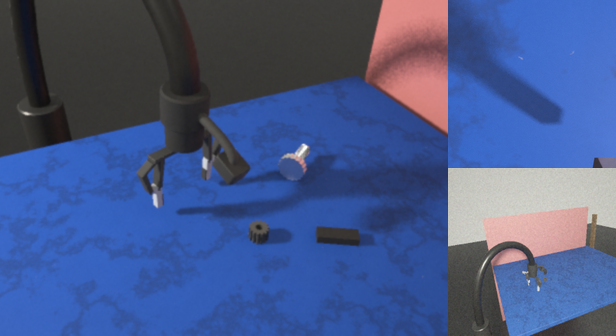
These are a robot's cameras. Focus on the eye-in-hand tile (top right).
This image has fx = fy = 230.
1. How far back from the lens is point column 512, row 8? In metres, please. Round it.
Around 0.11 m.
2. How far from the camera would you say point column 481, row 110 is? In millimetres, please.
Around 130 mm.
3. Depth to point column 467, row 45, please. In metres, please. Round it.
Around 0.11 m.
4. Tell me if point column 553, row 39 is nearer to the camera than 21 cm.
Yes.
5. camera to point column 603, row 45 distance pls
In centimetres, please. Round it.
Around 12 cm.
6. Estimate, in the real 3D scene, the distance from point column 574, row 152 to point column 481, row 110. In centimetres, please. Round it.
Around 7 cm.
